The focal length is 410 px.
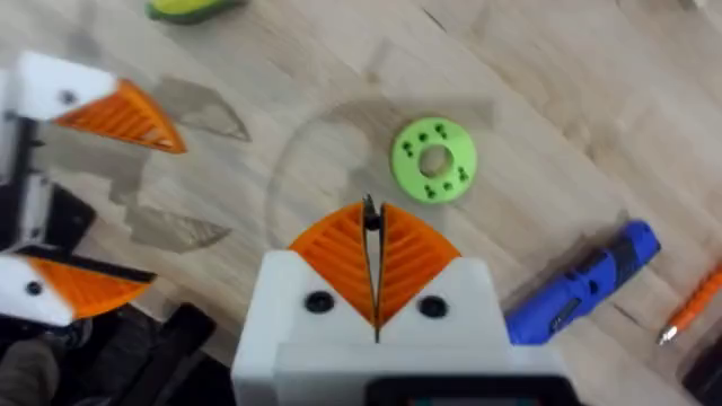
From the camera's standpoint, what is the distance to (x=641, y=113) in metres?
0.45

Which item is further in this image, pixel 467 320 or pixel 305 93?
pixel 305 93

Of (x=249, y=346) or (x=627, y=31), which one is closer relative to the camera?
(x=249, y=346)

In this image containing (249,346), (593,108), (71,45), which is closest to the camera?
(249,346)

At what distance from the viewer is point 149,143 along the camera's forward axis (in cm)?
26.9

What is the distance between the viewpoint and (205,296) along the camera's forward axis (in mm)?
469

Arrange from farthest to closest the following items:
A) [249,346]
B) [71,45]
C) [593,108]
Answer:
[593,108]
[71,45]
[249,346]

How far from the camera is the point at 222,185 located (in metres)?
0.44

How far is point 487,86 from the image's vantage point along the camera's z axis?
17.24 inches

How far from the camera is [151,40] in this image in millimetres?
408

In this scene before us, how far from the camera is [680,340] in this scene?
1.696 ft

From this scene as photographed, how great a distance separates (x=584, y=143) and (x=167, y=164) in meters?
0.45

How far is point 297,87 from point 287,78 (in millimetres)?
13

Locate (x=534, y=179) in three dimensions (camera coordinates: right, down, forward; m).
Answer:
(0.188, -0.019, 0.462)

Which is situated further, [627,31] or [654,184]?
[654,184]

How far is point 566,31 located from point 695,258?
31.8 centimetres

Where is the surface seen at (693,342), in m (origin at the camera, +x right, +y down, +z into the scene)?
(0.412, 0.184, 0.518)

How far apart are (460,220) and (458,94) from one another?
14.0 centimetres

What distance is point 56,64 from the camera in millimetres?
246

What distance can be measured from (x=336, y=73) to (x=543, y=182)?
10.14 inches

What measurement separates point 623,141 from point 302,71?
0.36 metres

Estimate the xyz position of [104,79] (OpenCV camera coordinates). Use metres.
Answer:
(-0.161, -0.072, 0.252)

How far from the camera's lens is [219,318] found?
0.47 meters
